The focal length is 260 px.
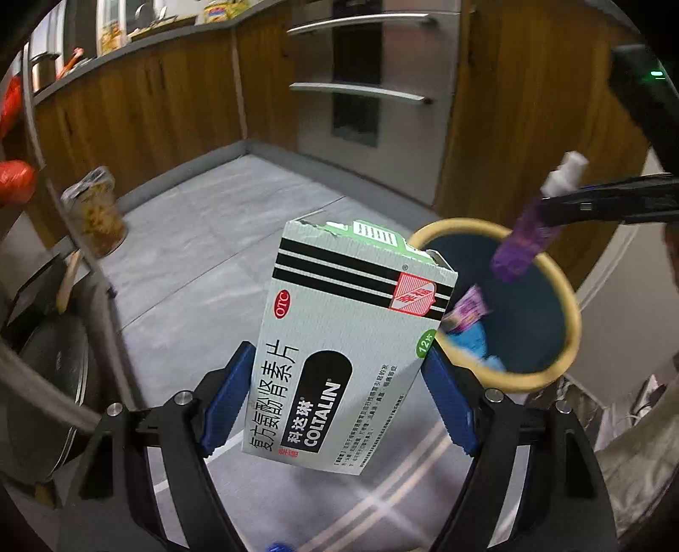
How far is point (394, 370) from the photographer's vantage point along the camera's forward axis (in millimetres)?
105

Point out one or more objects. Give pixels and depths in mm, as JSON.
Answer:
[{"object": "box", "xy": [352, 339], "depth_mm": 101}]

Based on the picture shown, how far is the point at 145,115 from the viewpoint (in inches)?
29.38

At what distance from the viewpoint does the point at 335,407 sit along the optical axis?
0.111m

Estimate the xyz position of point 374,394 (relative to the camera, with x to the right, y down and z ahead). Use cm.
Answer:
(1.7, 5.2, 10.8)

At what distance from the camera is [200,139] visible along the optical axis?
3.385 ft

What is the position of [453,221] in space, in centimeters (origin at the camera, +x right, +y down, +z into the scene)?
(17.1, -8.4, 34.8)

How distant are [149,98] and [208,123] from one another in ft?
1.157

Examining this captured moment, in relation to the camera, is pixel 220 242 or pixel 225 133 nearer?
pixel 220 242

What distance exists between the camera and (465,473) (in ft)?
0.525

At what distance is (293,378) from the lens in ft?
0.351

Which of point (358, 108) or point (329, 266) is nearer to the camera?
point (329, 266)

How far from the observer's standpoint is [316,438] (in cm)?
11.5

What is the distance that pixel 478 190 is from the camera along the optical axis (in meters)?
0.521

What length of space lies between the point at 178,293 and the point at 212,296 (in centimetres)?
11.1

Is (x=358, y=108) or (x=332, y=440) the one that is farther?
(x=358, y=108)

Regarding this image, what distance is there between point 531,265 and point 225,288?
2.156 ft

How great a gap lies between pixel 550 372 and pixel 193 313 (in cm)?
68.3
